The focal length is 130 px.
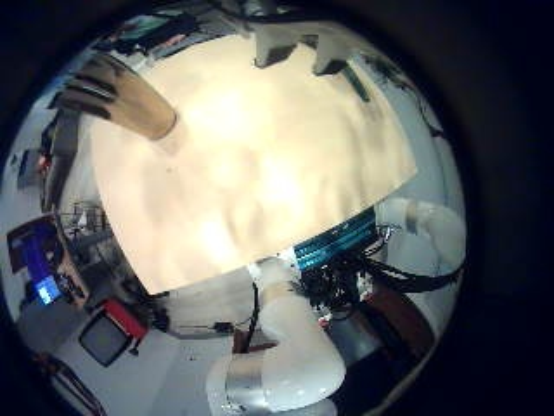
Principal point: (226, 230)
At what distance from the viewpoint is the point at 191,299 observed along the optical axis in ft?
4.62

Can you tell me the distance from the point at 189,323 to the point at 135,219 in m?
1.83

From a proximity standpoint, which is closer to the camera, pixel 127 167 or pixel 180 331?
pixel 127 167

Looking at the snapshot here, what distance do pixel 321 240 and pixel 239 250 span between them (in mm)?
247

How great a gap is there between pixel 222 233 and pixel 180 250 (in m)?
0.13

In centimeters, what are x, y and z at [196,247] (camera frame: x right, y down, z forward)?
(-8.2, 4.2, 32.5)

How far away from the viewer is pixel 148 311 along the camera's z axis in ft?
4.98

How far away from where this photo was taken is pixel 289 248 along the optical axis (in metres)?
0.33

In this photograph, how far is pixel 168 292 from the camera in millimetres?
1422

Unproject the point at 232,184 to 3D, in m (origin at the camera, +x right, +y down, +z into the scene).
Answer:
(0.010, -0.102, 0.276)

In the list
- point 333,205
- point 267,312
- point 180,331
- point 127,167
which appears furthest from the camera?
point 180,331

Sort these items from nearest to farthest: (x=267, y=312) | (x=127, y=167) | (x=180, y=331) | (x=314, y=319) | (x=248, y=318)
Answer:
(x=314, y=319) → (x=267, y=312) → (x=127, y=167) → (x=248, y=318) → (x=180, y=331)

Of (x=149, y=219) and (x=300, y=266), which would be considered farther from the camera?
(x=300, y=266)

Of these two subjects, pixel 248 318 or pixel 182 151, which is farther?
pixel 248 318

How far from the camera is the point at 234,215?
0.29 meters

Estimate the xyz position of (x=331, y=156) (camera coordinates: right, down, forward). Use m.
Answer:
(0.245, -0.176, 0.227)

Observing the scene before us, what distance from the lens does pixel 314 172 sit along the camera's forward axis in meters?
0.24

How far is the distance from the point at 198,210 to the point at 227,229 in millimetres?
83

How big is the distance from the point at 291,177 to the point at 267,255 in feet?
0.63

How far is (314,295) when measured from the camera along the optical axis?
1.279ft

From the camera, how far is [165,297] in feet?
4.79

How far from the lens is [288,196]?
268mm

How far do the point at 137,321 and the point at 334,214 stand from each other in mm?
1627
